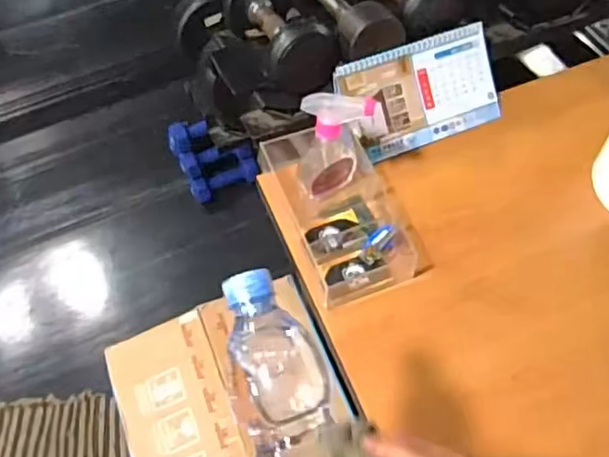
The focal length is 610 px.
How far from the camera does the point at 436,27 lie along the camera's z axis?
946 millimetres

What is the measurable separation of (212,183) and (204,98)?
611 mm

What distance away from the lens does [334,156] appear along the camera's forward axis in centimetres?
86.1

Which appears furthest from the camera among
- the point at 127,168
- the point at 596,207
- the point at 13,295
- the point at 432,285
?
the point at 127,168

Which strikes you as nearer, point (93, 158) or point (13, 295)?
point (13, 295)

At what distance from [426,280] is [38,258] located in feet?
4.629

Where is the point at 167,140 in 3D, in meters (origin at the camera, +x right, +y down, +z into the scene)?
(-0.427, -0.276, 1.923)

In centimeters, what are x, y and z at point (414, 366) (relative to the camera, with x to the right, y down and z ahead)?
(13.7, 17.2, 76.4)

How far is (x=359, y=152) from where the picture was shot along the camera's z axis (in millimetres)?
868

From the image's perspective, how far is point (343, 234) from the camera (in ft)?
2.782

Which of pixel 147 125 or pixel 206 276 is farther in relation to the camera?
pixel 147 125

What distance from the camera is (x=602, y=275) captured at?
0.854m

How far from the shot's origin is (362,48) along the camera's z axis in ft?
2.886

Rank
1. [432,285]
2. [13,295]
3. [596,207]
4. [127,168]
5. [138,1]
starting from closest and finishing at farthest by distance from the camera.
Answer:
[432,285] → [596,207] → [13,295] → [127,168] → [138,1]

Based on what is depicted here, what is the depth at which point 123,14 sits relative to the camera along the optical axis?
2539mm

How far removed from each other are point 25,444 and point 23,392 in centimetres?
13.7

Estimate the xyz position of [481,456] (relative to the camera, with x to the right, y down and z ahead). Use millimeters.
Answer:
(210, 271, 728)

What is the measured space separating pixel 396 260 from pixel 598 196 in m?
0.318

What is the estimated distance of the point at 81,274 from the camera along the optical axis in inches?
71.99

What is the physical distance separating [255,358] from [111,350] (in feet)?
1.727

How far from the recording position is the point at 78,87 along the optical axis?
8.280 ft

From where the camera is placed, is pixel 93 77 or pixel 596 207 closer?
pixel 596 207

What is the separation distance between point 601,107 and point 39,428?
145.9 cm
